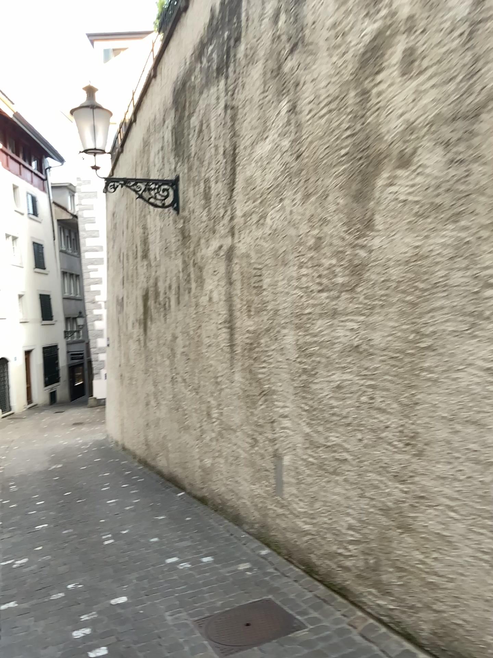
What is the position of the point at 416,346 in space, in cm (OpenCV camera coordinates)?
(76, 11, 242)

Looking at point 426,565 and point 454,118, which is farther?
point 426,565

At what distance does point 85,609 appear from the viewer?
11.2ft

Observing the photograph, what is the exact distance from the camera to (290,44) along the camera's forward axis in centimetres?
370

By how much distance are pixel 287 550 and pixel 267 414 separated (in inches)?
37.6

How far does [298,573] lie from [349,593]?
0.61 metres

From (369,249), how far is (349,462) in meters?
1.15

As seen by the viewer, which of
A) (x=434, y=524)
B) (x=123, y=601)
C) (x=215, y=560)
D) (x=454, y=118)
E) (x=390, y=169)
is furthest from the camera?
(x=215, y=560)

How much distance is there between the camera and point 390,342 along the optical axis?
259 cm

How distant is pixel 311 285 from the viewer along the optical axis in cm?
336

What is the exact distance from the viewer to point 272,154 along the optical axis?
3.92 metres

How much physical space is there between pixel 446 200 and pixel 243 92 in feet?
9.32

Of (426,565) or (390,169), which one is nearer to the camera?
(426,565)

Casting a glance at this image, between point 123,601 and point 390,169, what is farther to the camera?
point 123,601

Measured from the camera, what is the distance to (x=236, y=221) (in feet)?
15.2

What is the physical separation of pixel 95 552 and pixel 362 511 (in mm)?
2575

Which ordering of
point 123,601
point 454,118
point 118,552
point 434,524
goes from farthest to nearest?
point 118,552 > point 123,601 > point 434,524 > point 454,118

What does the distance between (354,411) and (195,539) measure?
2.24 m

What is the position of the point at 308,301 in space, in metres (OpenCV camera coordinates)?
(0.39, -0.13, 3.40)

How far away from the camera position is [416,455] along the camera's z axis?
95.8 inches

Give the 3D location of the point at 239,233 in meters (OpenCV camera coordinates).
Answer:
(-0.06, -0.74, 4.58)

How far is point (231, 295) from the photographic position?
15.6ft

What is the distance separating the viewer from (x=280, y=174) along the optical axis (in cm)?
379
